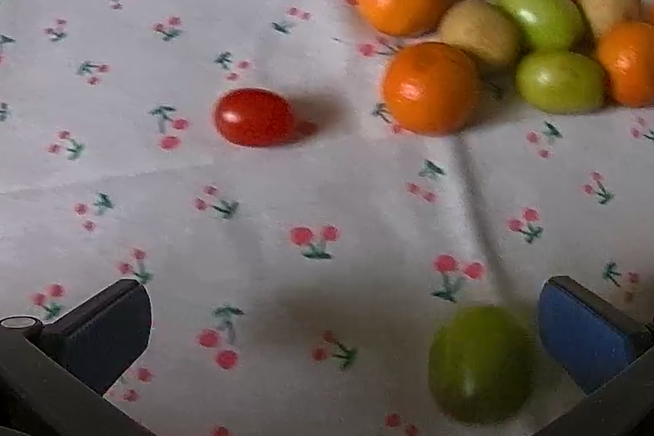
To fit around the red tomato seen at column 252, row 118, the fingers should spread 1.9 centimetres.
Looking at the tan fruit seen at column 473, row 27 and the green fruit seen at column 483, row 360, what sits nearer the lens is the green fruit.
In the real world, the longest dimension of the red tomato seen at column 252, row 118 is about 2.6 centimetres.
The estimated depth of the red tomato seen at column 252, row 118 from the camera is 20.0 centimetres.
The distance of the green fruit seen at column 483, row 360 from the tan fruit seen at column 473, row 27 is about 11.2 centimetres.
